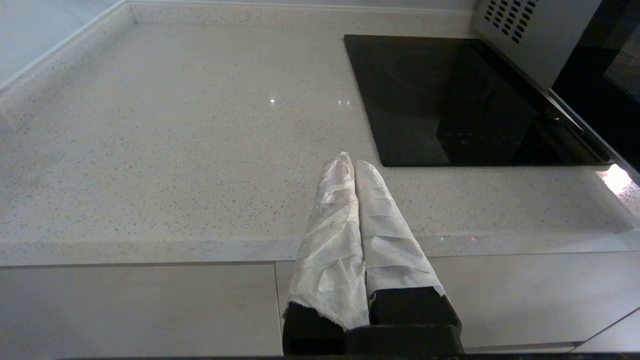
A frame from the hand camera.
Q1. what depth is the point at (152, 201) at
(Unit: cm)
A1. About 33.8 cm from the camera.

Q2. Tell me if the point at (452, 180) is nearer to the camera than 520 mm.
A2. yes

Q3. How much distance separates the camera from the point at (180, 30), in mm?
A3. The depth is 693 mm.

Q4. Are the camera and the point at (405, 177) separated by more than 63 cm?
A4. no

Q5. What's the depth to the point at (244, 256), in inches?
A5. About 12.3 in.

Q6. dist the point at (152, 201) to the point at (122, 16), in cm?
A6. approx 55.6 cm

